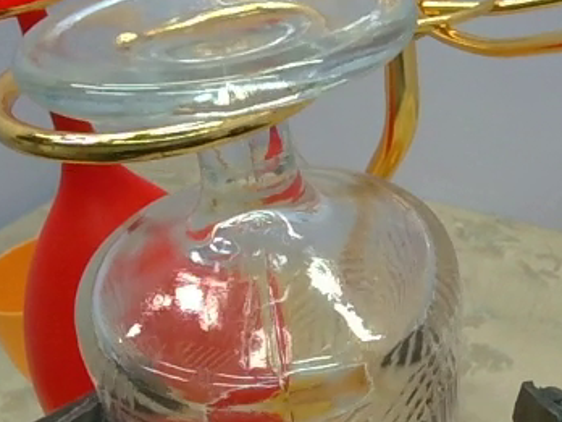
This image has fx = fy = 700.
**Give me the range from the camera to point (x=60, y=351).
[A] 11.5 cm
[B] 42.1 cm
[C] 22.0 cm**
[C]

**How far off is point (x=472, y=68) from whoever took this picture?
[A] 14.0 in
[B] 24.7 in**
[B]

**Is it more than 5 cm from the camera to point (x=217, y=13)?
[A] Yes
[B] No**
[A]

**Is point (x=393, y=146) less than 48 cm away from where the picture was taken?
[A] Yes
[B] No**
[A]

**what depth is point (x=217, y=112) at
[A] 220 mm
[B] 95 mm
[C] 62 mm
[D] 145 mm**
[B]

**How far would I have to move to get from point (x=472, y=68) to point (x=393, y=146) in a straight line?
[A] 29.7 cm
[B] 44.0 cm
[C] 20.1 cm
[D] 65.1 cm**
[B]

